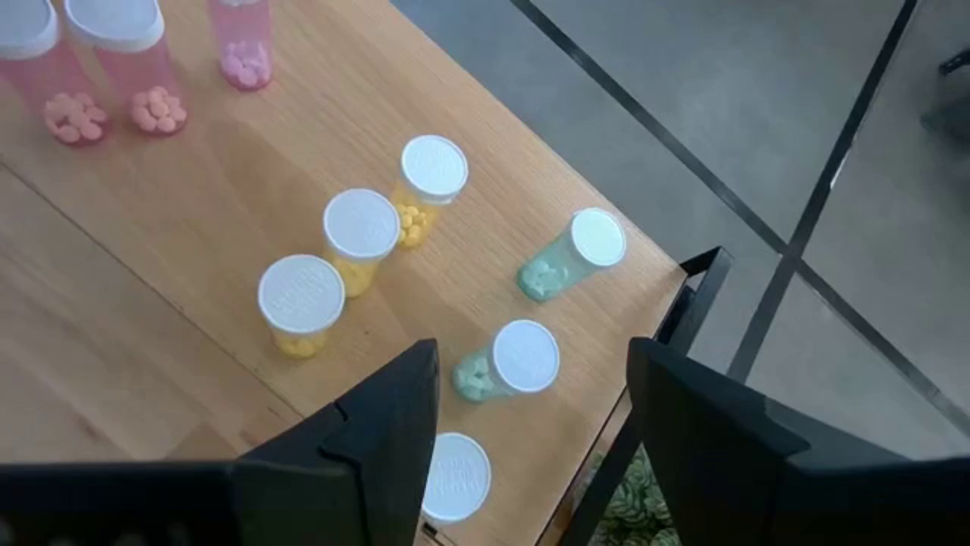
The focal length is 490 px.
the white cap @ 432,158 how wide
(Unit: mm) around 25 millimetres
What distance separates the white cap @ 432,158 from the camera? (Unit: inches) around 7.3 inches
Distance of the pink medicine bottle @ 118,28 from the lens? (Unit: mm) around 164 millimetres
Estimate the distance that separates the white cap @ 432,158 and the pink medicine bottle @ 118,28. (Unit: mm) around 113 millimetres
